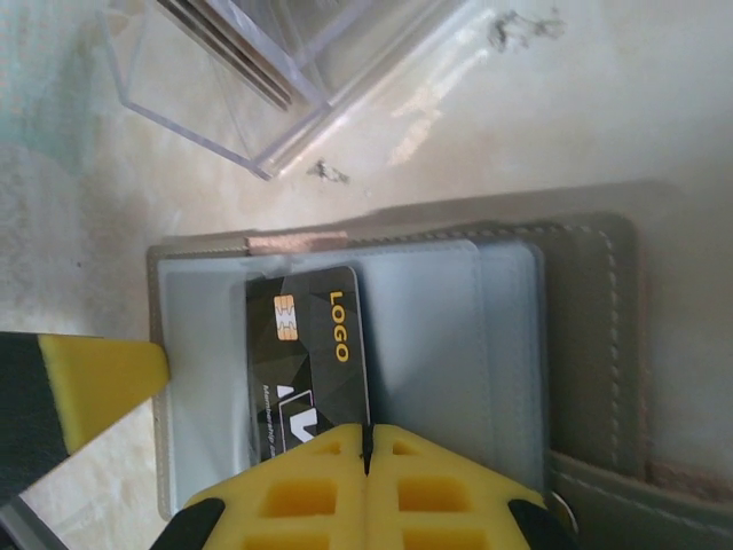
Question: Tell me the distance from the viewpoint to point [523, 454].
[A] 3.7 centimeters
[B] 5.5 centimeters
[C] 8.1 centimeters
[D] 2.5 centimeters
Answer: C

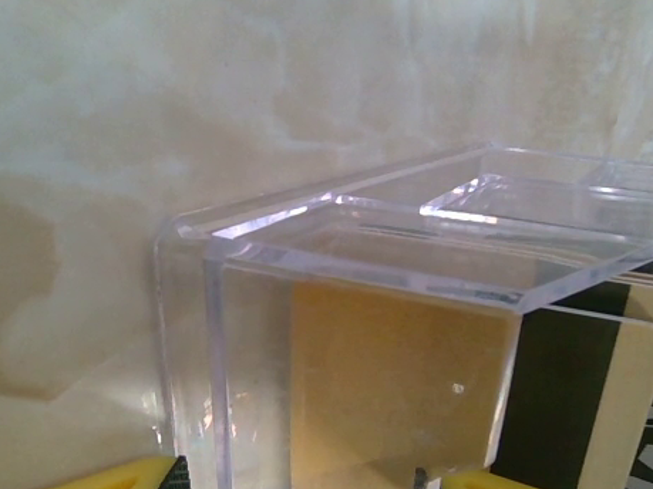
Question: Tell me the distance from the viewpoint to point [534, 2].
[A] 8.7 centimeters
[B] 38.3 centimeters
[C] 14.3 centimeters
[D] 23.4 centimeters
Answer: C

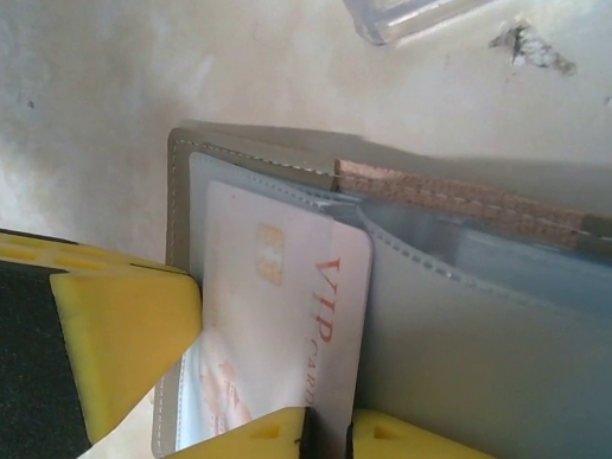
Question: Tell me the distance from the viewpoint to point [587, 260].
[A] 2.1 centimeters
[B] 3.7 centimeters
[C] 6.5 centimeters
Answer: C

